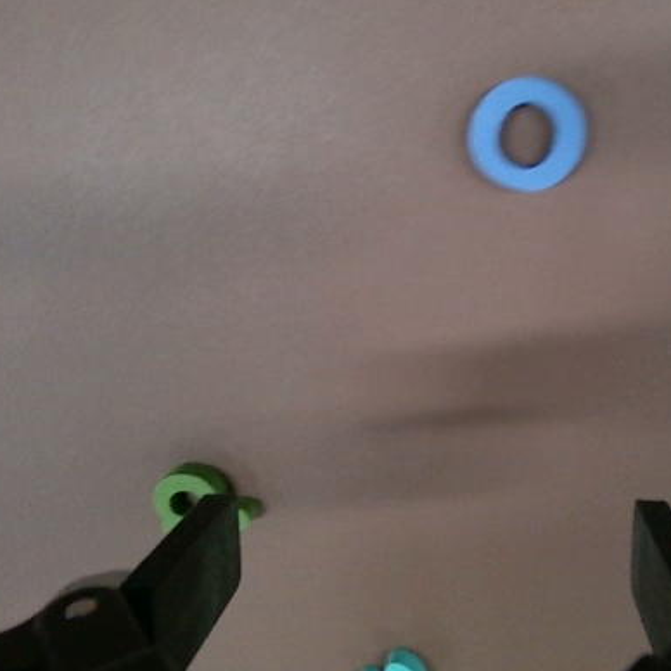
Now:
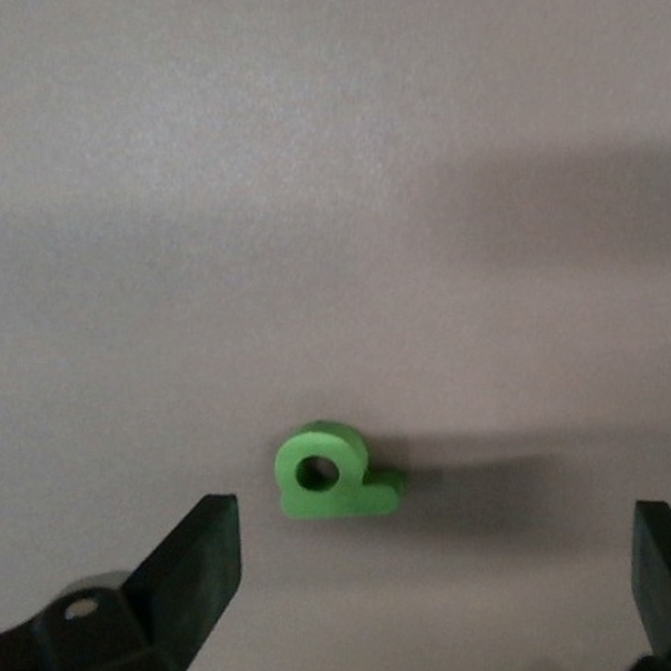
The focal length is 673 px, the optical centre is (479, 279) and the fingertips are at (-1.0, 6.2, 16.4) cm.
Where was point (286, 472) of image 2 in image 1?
[162, 502]
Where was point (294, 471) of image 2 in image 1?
[168, 501]
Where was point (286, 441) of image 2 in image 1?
[161, 482]
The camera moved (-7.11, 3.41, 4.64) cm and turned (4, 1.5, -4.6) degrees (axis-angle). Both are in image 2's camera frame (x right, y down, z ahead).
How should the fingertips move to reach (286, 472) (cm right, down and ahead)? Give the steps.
Match in image 1: (162, 502)
Lens distortion: small
With the camera's turn undone = (162, 502) rotated by (-4, -1.5, 4.6) degrees = (112, 531)
Parallax in x = 112 - 286 = -174 px
Pixels from centre = 112 - 479 = -367 px
Depth = (focal length * move right - pixels from centre * move ahead) / parallax = (673 * (-7.11) - (-367) * 4.64) / (-174) = (-4785.03 - (-1702.88)) / (-174) = -3082.15 / (-174) = 17.7 cm
Right of the camera = (x - centre x) * depth / focal length = (286 - 479) * 17.7 / 673 = -5.1 cm
Down from the camera = (y - centre y) * depth / focal length = (472 - 279) * 17.7 / 673 = 5.1 cm
Offset = (right, down, depth) - fingertips = (-5.1, 5.1, 17.7) - (-1.0, 6.2, 16.4) = (-4.1, -1.1, 1.3) cm
Between the fingers? maybe
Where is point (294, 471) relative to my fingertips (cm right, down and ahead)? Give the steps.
Match in image 1: (168, 501)
Lens distortion: small
With the camera's turn undone = (168, 501) rotated by (-4, -1.5, 4.6) degrees = (119, 530)
Parallax in x = 119 - 294 = -175 px
Pixels from centre = 119 - 479 = -360 px
Depth = (focal length * move right - pixels from centre * move ahead) / parallax = (673 * (-7.11) - (-360) * 4.64) / (-175) = (-4785.03 - (-1670.4)) / (-175) = -3114.63 / (-175) = 17.8 cm
Right of the camera = (x - centre x) * depth / focal length = (294 - 479) * 17.8 / 673 = -4.9 cm
Down from the camera = (y - centre y) * depth / focal length = (471 - 279) * 17.8 / 673 = 5.1 cm
Offset = (right, down, depth) - fingertips = (-4.9, 5.1, 17.8) - (-1.0, 6.2, 16.4) = (-3.9, -1.1, 1.4) cm
Between the fingers? maybe
